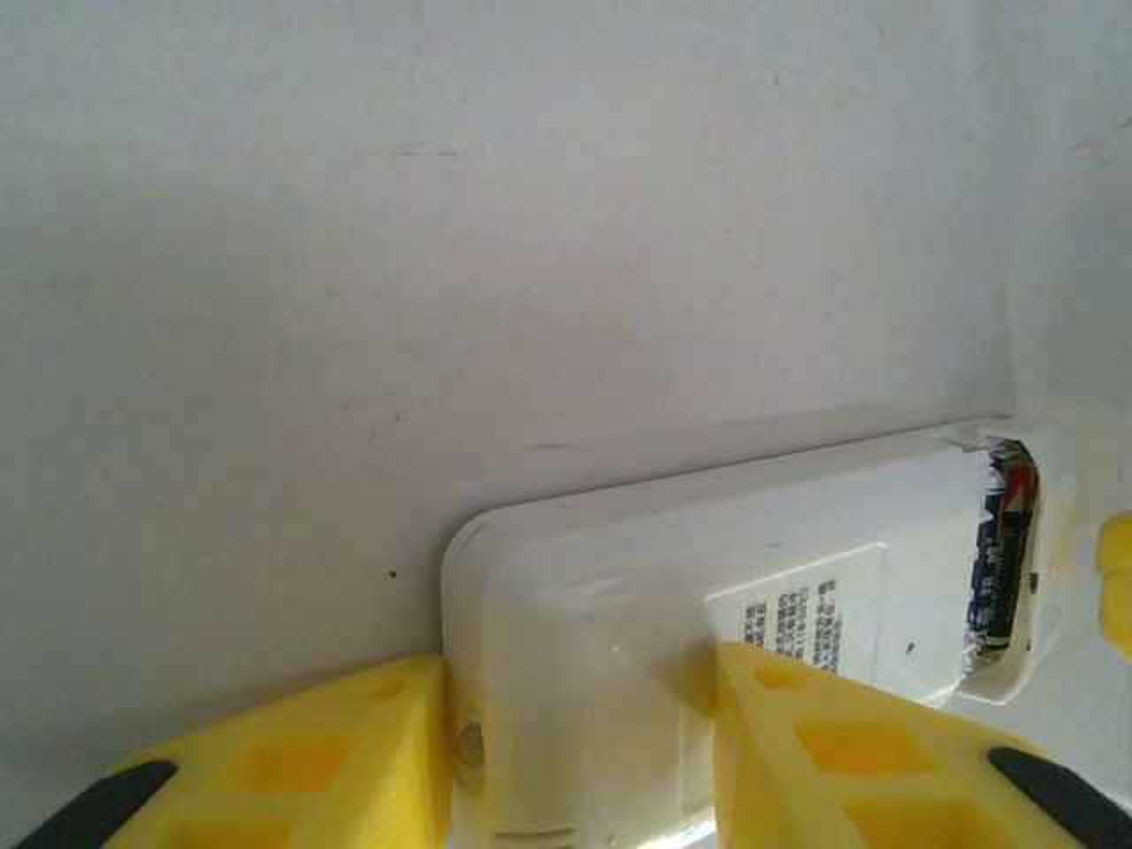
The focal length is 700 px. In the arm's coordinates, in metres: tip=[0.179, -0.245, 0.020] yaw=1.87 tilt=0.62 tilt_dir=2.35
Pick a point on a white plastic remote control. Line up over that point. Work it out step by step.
White plastic remote control: pixel (673, 566)
Going straight down, the gripper lands at: (578, 682)
Gap right in the picture ~ 0.008 m
Gap up in the picture ~ 0.019 m
Picture right, in the arm's axes = (cos(yaw), sin(yaw)) = (cos(1.87), sin(1.87)) = (-0.295, 0.956)
Picture up, in the arm's axes = (-sin(yaw), cos(yaw)) = (-0.956, -0.295)
Move = gap right * picture right + gap up * picture up = 0.008 * (-0.295, 0.956) + 0.019 * (-0.956, -0.295) = (-0.021, 0.002) m
Target = tip + move = (0.179, -0.245) + (-0.021, 0.002) = (0.158, -0.243) m
Distance to move = sqrt((-0.021)**2 + 0.002**2) = 0.021 m
Lined up already (within 0.02 m)? 0.021 >= 0.02, so no
